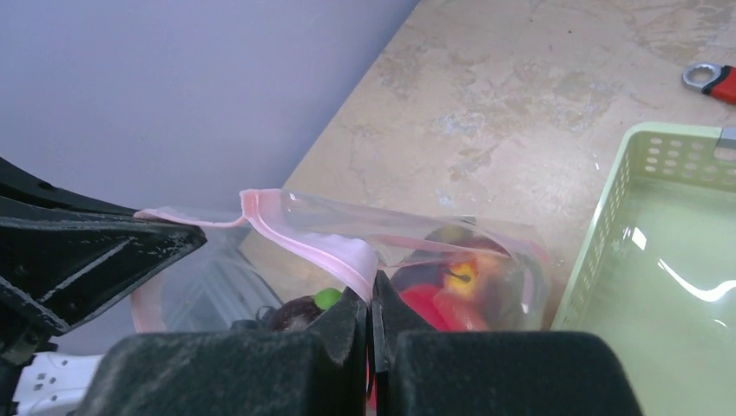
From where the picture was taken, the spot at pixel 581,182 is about 0.419 m away.
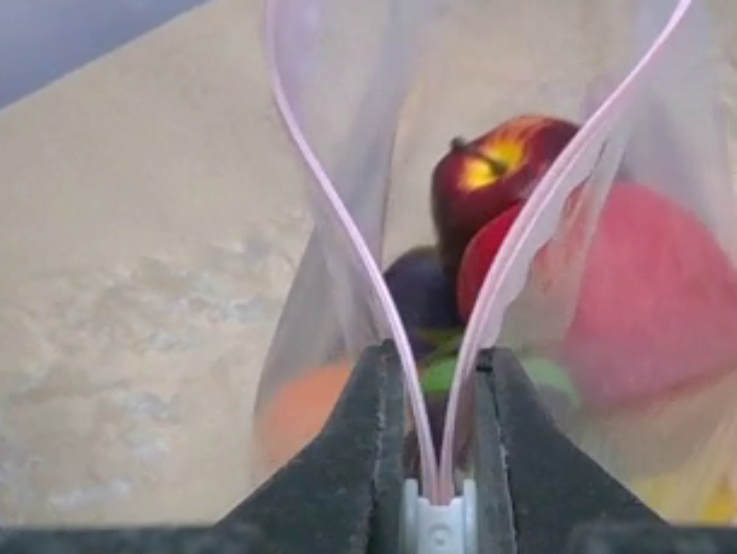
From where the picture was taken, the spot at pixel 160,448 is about 0.468 m away.
